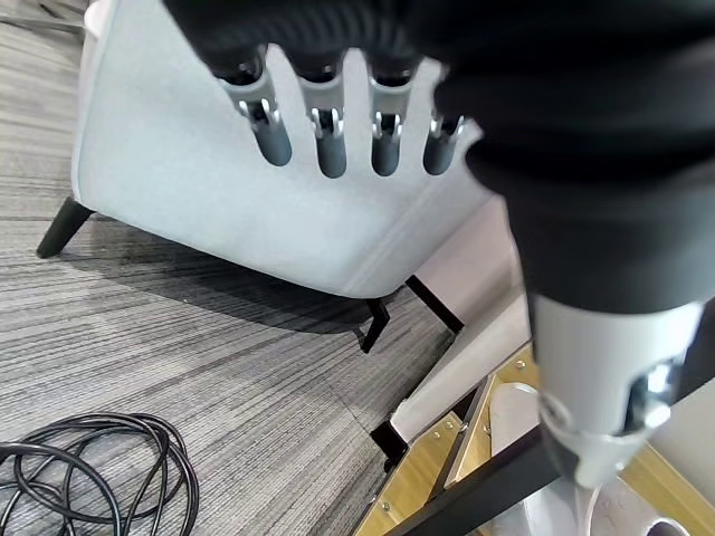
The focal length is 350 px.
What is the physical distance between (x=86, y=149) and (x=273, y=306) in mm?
407

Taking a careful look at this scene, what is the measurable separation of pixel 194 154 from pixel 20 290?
323 millimetres

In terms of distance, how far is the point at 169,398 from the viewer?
19.24 inches

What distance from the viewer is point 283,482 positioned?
1.633 ft

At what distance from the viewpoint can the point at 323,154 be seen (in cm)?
17.1

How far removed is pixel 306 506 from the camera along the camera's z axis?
494 millimetres

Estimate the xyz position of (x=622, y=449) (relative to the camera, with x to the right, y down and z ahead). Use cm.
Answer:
(5.8, 3.6, 7.7)

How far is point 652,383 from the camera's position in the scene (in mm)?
65

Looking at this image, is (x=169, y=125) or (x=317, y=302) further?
(x=317, y=302)

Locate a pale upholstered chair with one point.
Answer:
[225, 180]

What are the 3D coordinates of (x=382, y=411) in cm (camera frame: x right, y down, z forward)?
(3.7, 25.7, 71.1)

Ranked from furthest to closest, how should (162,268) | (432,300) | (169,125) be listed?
(432,300)
(162,268)
(169,125)

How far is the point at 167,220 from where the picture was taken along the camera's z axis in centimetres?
47.8

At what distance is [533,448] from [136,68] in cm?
51.6

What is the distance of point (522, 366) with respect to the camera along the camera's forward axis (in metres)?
0.470

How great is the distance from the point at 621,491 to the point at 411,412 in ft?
1.147

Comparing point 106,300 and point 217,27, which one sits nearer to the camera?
point 217,27

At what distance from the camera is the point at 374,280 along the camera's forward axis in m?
0.652
